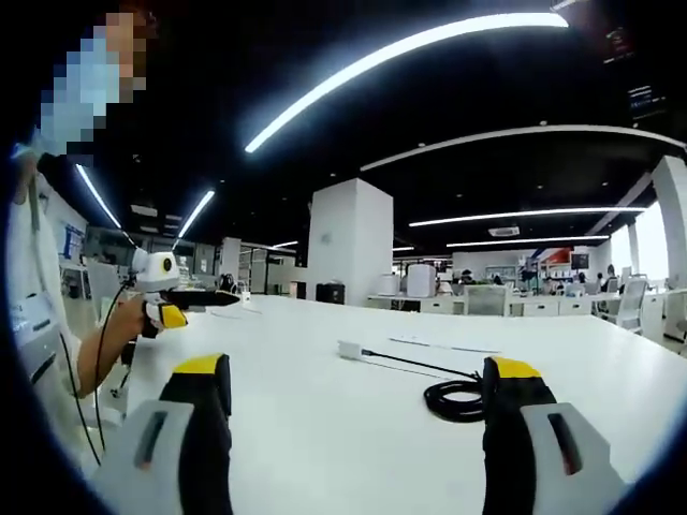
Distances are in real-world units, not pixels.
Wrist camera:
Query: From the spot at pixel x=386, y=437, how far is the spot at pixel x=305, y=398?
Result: It comes to 11.6 cm.
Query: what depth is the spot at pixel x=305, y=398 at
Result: Somewhere near 23.6 cm.
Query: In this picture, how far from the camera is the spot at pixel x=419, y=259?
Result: Approximately 540.5 cm.
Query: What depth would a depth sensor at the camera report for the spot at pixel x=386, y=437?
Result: It's roughly 16.3 cm from the lens.
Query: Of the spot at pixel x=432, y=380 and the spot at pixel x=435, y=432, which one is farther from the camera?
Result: That's the spot at pixel x=432, y=380.
